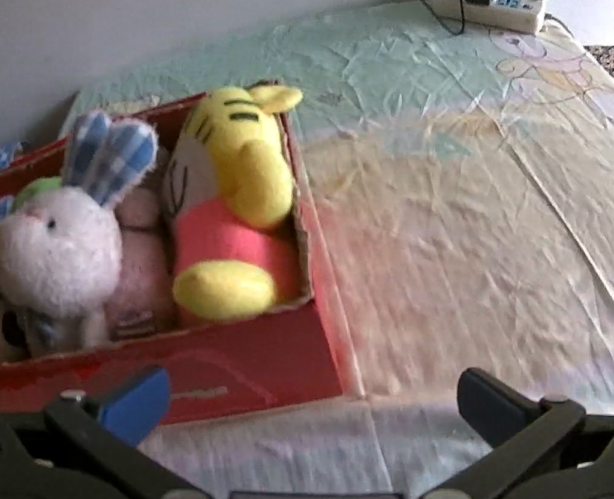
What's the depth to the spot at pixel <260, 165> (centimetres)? 22.0 cm.
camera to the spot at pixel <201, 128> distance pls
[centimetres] 23.9 cm.
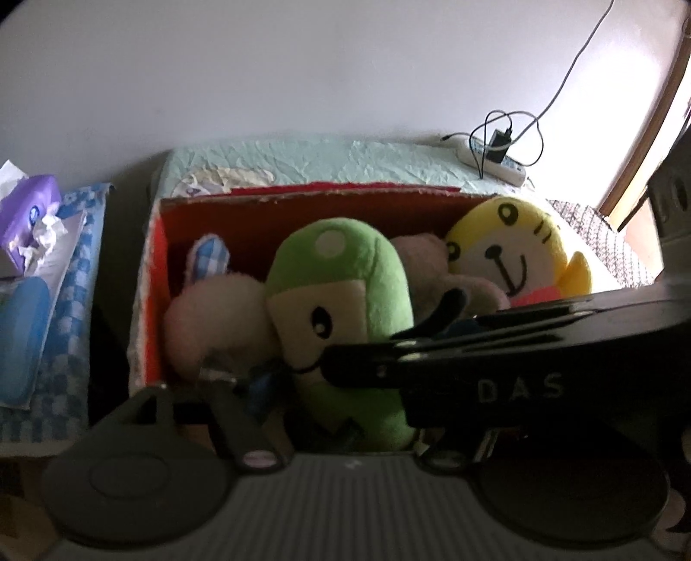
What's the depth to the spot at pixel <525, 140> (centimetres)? 72.4 cm.
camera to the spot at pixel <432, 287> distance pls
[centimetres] 19.2 cm.
